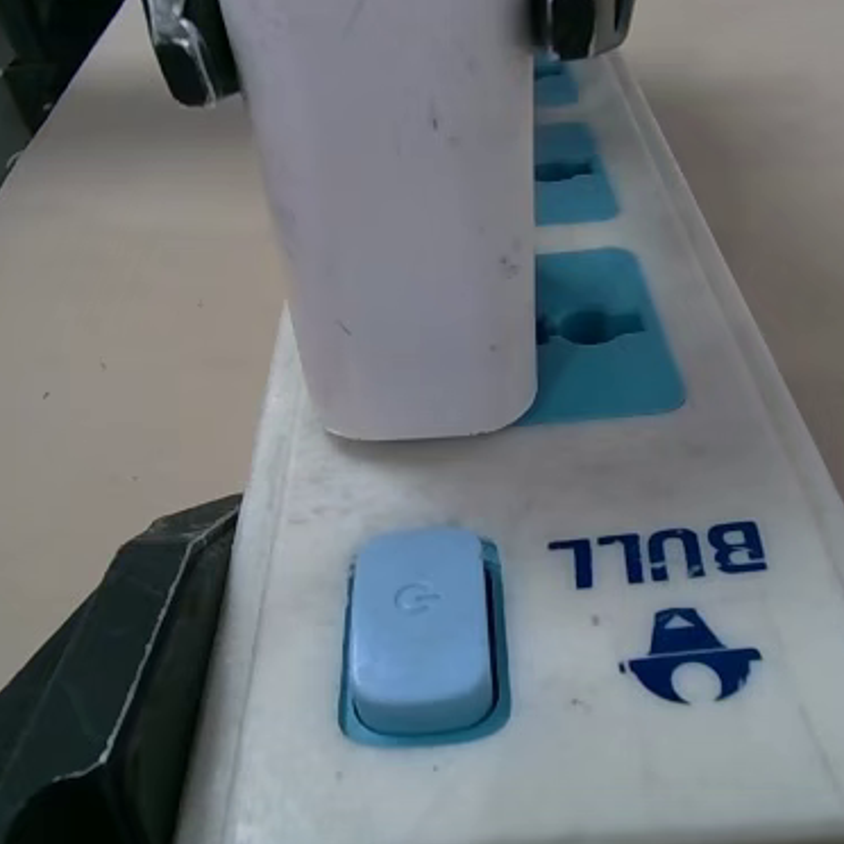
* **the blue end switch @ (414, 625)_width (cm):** 1.3
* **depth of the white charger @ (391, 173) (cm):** 7.2
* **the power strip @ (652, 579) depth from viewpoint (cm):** 7.4
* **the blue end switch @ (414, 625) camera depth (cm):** 6.8
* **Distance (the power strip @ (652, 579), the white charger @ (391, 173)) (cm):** 3.9
